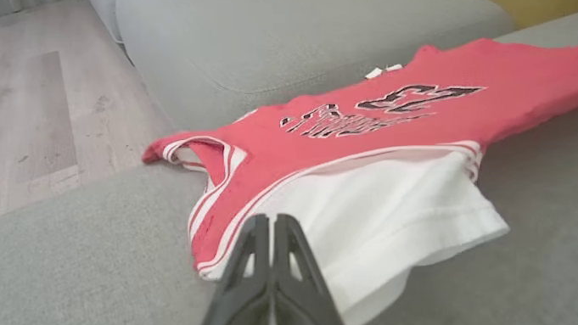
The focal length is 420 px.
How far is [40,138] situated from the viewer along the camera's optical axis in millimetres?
1269

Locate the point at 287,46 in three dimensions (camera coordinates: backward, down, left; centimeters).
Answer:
(-64.3, -17.5, 0.3)

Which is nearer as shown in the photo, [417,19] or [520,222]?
[520,222]

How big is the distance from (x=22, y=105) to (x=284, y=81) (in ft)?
4.431

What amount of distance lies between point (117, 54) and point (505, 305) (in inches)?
75.73

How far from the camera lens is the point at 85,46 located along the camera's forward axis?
79.88 inches

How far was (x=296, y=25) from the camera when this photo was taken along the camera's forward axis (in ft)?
2.279

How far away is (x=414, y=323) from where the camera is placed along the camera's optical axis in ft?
0.688

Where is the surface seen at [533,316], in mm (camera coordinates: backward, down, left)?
(-207, 78, -124)

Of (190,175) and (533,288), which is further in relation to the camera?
(190,175)

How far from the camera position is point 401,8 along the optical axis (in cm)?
72.0

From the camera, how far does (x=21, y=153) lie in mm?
1199

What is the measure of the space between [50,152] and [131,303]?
1127mm

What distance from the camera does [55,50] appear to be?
6.624ft

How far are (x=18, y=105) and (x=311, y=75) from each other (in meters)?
1.387

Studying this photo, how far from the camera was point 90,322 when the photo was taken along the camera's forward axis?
23.6 centimetres

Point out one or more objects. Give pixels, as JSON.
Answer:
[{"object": "garment", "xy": [407, 120]}]

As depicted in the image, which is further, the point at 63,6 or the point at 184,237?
the point at 63,6
